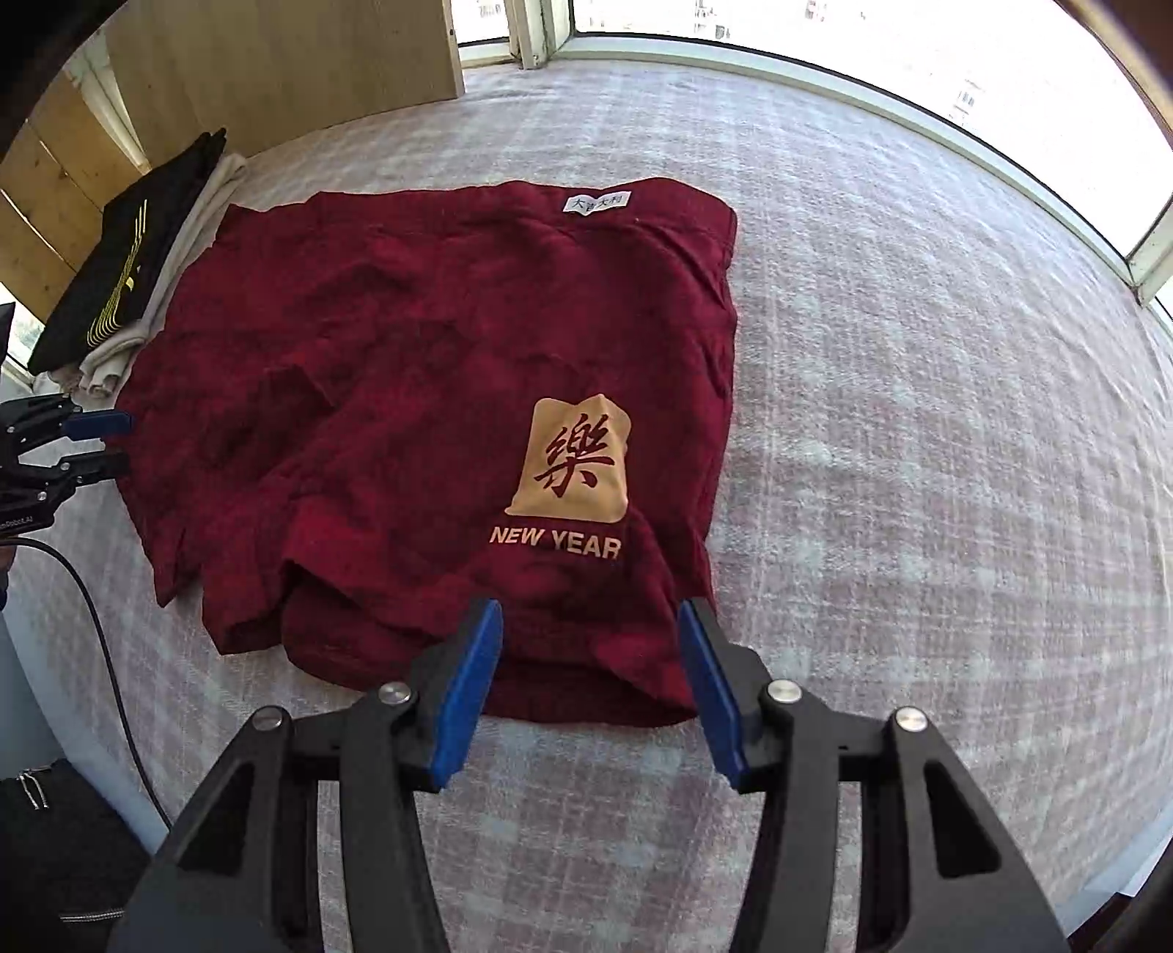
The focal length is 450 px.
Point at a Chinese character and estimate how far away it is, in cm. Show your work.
Position in the image: (571, 463)
Edges: (551, 488), (604, 426)
Size in pixels = √((604 − 551)² + (488 − 426)²) = 82 px
Real size ≈ 2.6 cm
Depth = focal length × real size / size in pixels = 450 × 2.6 / 82 = 14.3 cm
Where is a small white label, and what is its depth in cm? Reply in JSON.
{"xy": [601, 203], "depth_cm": 18.5}
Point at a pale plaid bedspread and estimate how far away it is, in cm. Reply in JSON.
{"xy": [917, 410], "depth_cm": 15.2}
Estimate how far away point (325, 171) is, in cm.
25.1
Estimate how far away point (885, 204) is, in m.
0.201
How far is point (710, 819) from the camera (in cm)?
11.0
